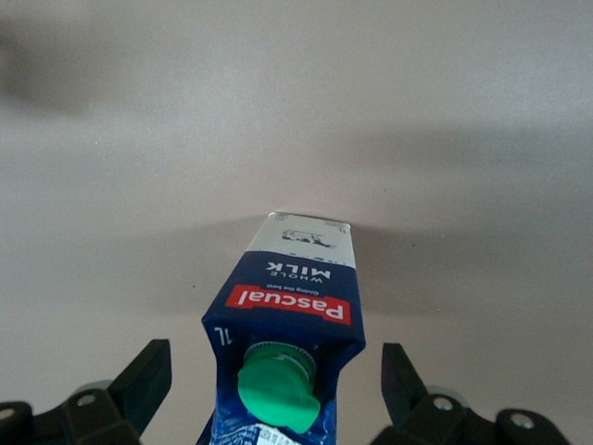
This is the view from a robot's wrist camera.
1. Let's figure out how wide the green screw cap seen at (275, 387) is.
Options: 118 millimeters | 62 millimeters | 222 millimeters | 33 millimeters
33 millimeters
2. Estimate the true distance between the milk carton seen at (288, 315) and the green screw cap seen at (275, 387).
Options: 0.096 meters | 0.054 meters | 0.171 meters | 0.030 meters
0.030 meters
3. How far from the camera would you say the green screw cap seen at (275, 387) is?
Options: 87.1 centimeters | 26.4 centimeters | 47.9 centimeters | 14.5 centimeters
14.5 centimeters
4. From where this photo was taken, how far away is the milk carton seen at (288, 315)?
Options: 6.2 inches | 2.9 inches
6.2 inches
